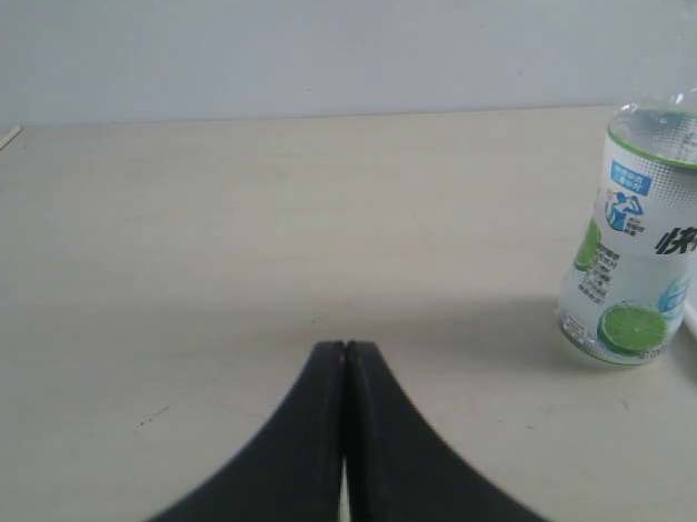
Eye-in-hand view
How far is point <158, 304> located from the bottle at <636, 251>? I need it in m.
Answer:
0.316 m
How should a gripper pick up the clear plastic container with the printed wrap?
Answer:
Grip it gently around its sides and keep it upright so the thin plastic isn't crushed.
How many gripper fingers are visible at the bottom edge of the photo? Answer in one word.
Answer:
Two
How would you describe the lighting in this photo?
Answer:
Soft and fairly dim
